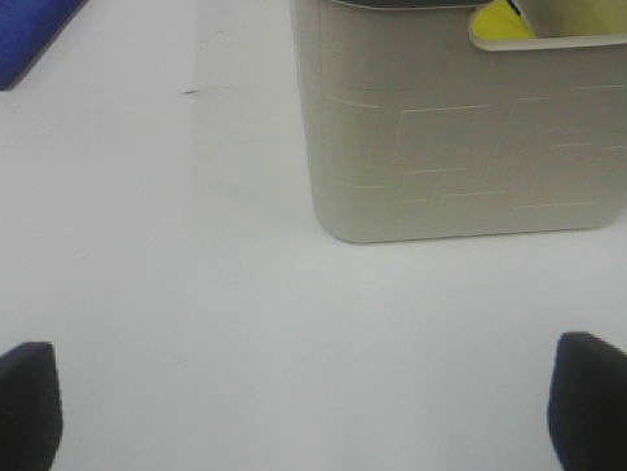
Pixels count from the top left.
Farther one, the spot at pixel (480, 296) or the spot at pixel (10, 97)?
The spot at pixel (10, 97)
Farther one, the spot at pixel (299, 13) or the spot at pixel (122, 252)?
The spot at pixel (122, 252)
What distance separates the spot at pixel (257, 294) from the camera in cm?
About 41.8 centimeters
